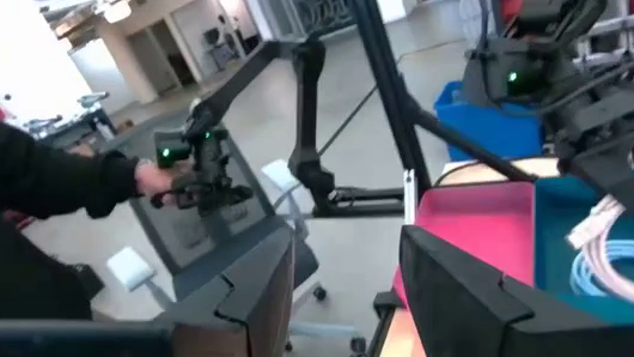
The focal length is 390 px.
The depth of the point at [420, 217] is 706 mm.
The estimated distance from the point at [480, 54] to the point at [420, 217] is 348 mm.
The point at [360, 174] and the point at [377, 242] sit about 737 mm from each other.
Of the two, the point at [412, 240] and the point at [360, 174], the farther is the point at [360, 174].
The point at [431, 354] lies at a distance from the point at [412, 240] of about 26 mm.
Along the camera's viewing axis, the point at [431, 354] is 86 mm out.
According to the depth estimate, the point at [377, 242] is 2086 mm from the camera.
